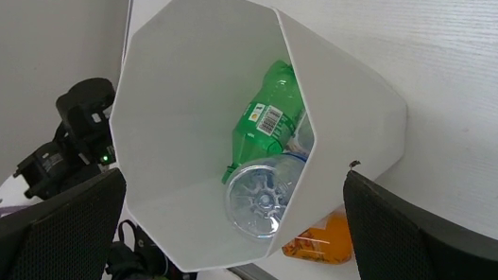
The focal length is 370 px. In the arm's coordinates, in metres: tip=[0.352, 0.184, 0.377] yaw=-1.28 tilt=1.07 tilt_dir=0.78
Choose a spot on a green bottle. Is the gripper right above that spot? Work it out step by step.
Green bottle: at (264, 130)
Spot straight below the gripper: (445, 149)
Gap right in the image: about -0.141 m
Gap up in the image: about 0.020 m
Image right, in the arm's axes = (cos(yaw), sin(yaw)) = (cos(-1.28), sin(-1.28)) = (0.287, -0.958)
Image up, in the arm's axes = (-sin(yaw), cos(yaw)) = (0.958, 0.287)
Move = gap right * image right + gap up * image up = -0.141 * (0.287, -0.958) + 0.020 * (0.958, 0.287) = (-0.021, 0.141) m
Target = tip + move = (0.352, 0.184) + (-0.021, 0.141) = (0.331, 0.325) m
Length of the move = sqrt((-0.021)^2 + 0.141^2) = 0.143 m
Lined up (within 0.02 m)? 0.143 >= 0.02, so no
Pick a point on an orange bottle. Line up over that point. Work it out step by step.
Orange bottle: at (325, 243)
Spot straight below the gripper: (445, 149)
Gap right in the image: about -0.123 m
Gap up in the image: about -0.120 m
Image right, in the arm's axes = (cos(yaw), sin(yaw)) = (cos(-1.28), sin(-1.28)) = (0.287, -0.958)
Image up, in the arm's axes = (-sin(yaw), cos(yaw)) = (0.958, 0.287)
Move = gap right * image right + gap up * image up = -0.123 * (0.287, -0.958) + (-0.120) * (0.958, 0.287) = (-0.150, 0.083) m
Target = tip + move = (0.352, 0.184) + (-0.150, 0.083) = (0.202, 0.267) m
Length of the move = sqrt((-0.150)^2 + 0.083^2) = 0.171 m
Lined up already (within 0.02 m)? 0.171 >= 0.02, so no
